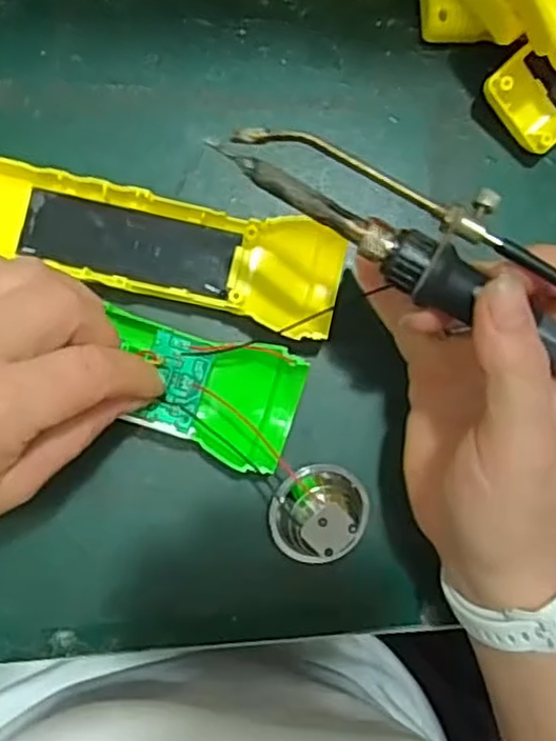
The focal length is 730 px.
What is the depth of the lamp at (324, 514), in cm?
31.2
